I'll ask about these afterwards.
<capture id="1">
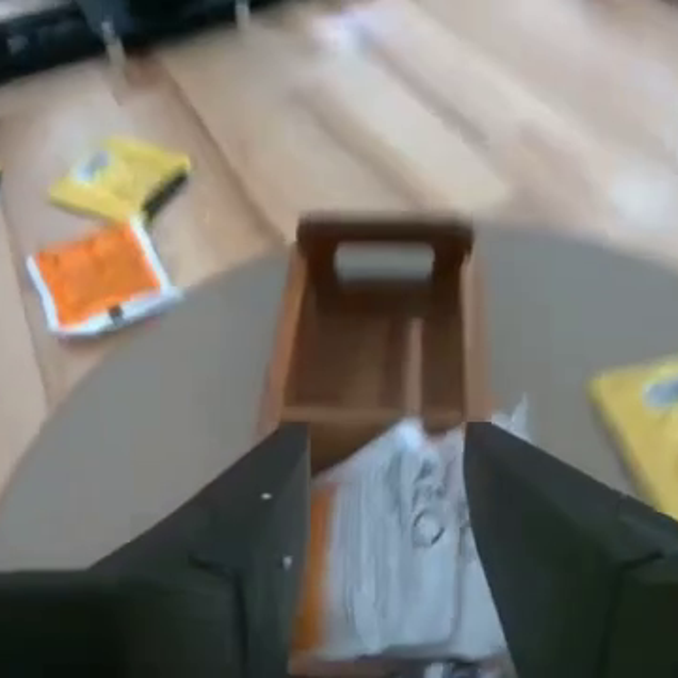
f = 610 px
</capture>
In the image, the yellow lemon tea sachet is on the left.
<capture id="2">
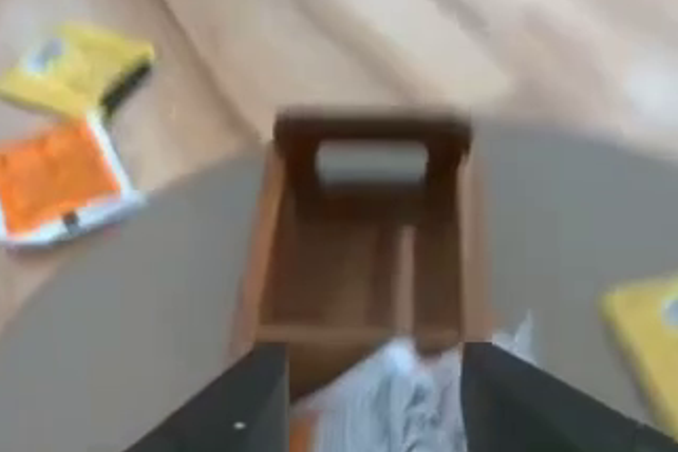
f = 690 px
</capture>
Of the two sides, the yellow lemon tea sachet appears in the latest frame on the left.
